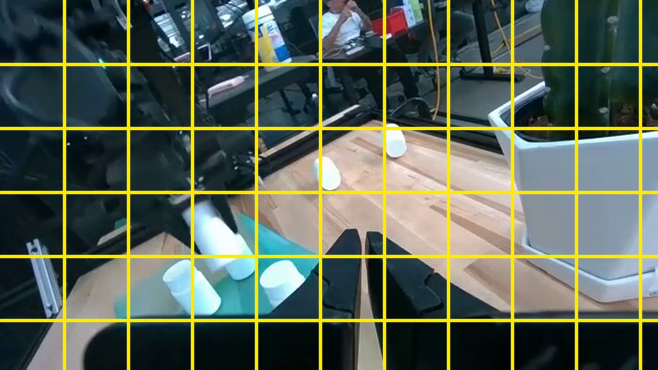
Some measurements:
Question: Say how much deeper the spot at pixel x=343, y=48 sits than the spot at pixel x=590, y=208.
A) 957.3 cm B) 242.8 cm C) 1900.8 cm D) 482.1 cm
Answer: B)

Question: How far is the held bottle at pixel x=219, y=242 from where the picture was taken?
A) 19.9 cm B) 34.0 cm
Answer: B)

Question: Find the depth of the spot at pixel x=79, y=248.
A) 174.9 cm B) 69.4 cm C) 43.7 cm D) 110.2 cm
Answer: B)

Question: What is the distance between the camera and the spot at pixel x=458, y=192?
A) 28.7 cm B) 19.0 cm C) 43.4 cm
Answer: C)

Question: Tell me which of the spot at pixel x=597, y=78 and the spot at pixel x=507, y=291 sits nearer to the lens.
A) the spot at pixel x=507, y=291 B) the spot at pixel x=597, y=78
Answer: B)

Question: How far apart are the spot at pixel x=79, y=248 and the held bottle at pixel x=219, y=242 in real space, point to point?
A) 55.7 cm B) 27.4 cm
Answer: A)

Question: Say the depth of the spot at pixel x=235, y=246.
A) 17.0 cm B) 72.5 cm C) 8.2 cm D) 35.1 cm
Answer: D)

